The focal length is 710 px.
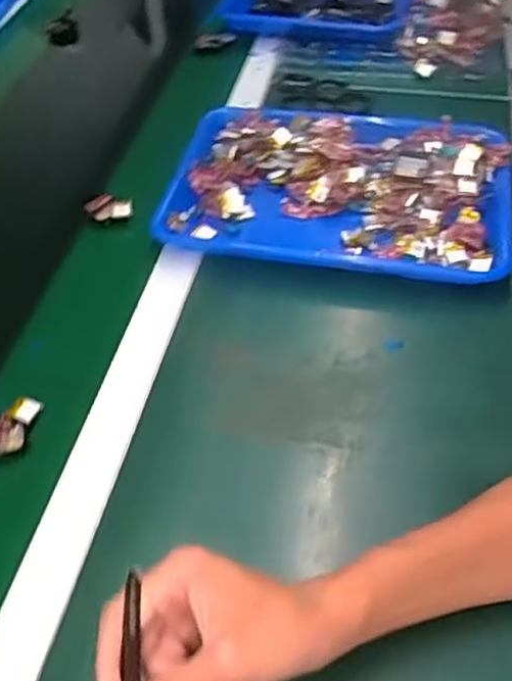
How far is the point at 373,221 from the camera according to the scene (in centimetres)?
70.1

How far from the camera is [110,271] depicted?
701 mm

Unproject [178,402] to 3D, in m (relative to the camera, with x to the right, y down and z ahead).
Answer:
(-0.059, 0.047, 0.537)

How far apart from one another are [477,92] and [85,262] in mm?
528

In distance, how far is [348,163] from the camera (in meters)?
0.737

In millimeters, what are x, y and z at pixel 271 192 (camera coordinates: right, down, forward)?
(16, -153, 739)

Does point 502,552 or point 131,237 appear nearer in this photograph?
point 502,552

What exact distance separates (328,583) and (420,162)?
19.60 inches

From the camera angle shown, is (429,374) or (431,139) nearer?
(429,374)

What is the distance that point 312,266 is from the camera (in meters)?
0.671

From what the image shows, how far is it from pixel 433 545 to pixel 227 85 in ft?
2.636

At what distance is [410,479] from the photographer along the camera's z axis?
0.516 m

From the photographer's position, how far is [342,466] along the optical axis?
0.520 metres

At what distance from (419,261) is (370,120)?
218 mm

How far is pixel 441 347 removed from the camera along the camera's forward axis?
59.3 centimetres

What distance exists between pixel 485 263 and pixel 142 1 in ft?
4.714

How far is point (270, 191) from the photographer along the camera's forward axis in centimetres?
74.0

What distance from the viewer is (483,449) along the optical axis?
0.539 metres

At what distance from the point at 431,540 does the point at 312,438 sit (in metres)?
0.146

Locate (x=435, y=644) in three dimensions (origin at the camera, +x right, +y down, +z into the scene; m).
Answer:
(0.105, 0.179, 0.418)

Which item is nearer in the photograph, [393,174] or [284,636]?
[284,636]

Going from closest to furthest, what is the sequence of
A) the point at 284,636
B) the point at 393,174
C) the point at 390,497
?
1. the point at 284,636
2. the point at 390,497
3. the point at 393,174

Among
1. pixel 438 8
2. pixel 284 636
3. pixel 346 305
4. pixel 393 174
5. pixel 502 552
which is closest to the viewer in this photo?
pixel 284 636
